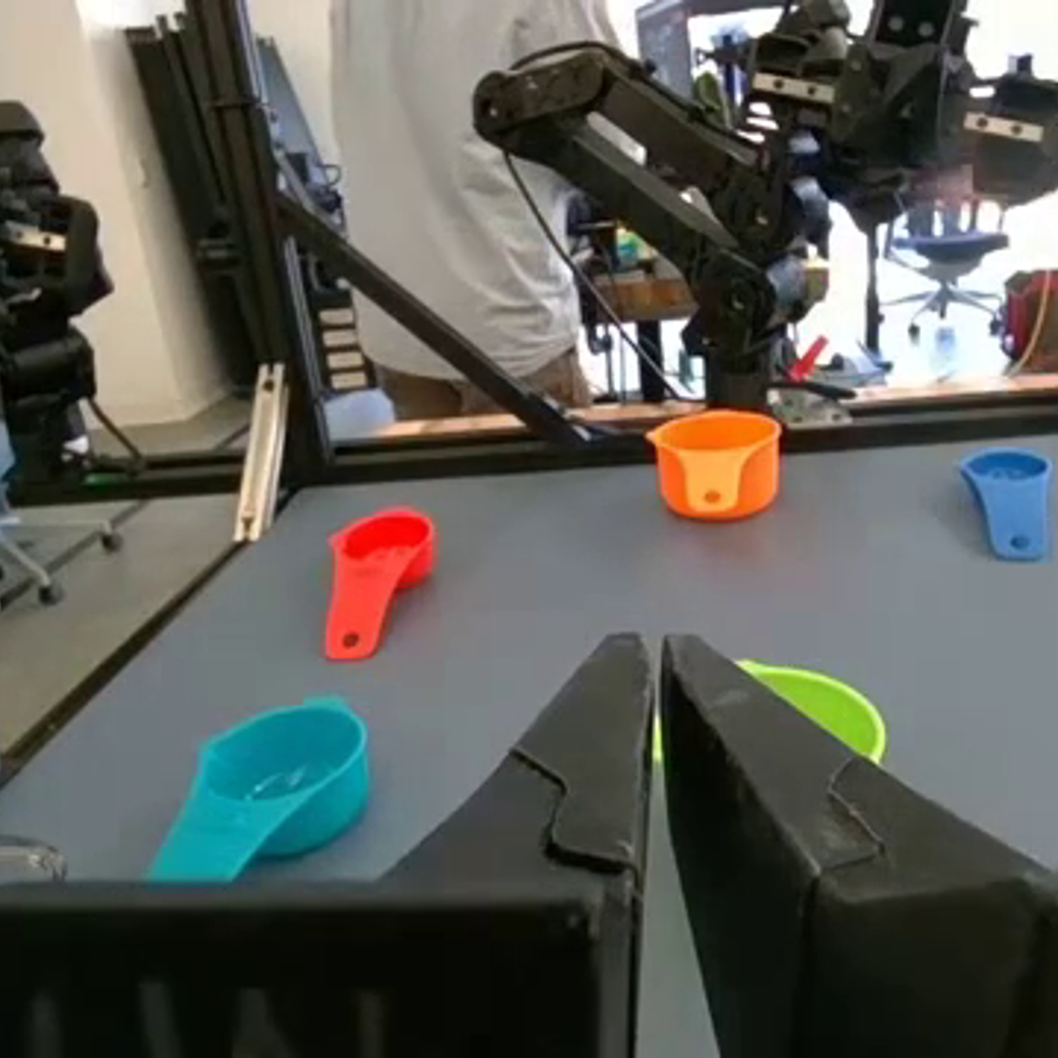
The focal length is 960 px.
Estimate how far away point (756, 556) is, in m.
0.611
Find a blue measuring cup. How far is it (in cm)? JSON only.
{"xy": [268, 806], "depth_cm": 36.0}
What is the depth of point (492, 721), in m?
0.457
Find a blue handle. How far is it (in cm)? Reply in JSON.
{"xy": [1018, 542], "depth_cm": 58.7}
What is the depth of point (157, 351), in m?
4.328
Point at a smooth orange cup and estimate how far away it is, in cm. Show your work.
Location: (718, 445)
Opposite edges: (659, 464), (777, 464)
Size in pixels = 777 - 659 = 118 px
True size: about 8.2 cm
Distance = focal length * true size / size in pixels = 960 * 8.2 / 118 = 66.7 cm
